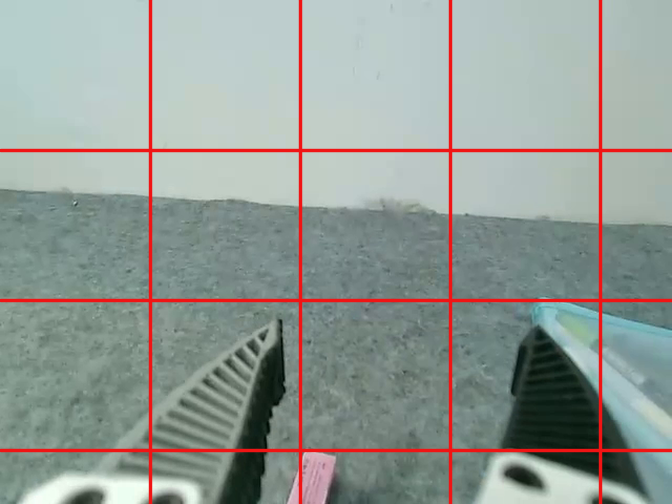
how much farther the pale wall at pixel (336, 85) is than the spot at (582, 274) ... 3.2 inches
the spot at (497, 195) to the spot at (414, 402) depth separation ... 8.5 inches
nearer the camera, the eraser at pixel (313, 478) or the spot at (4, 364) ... the eraser at pixel (313, 478)
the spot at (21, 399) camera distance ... 9.7 inches
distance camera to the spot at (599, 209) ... 18.4 inches
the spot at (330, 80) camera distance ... 16.8 inches
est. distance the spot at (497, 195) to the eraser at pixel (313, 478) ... 13.8 inches
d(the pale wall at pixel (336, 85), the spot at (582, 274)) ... 10.2 inches
